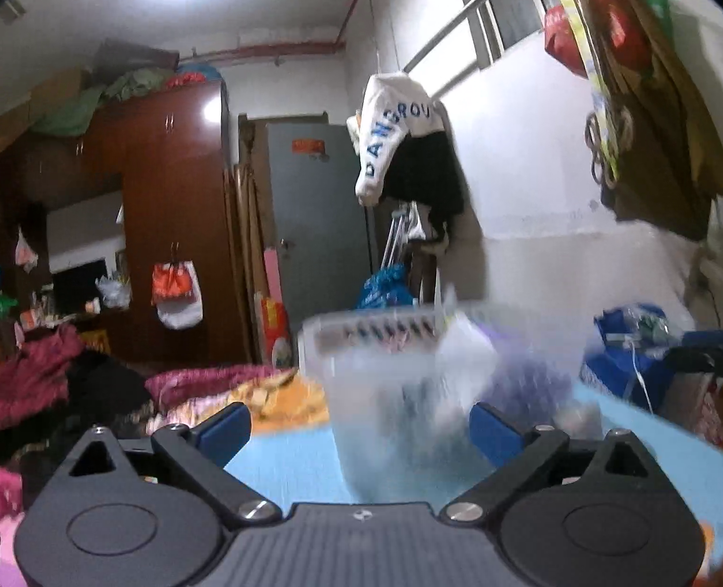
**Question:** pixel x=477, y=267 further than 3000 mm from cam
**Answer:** Nope.

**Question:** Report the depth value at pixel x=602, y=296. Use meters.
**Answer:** Depth: 0.802 m.

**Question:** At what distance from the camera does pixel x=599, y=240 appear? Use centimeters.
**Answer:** Maybe 79.4 cm.

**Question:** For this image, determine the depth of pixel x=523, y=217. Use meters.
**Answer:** 1.102 m from the camera.

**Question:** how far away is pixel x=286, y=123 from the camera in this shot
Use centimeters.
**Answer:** Maybe 259.2 cm.

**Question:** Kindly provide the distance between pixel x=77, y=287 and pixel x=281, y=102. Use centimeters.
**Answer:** About 233.0 cm apart.

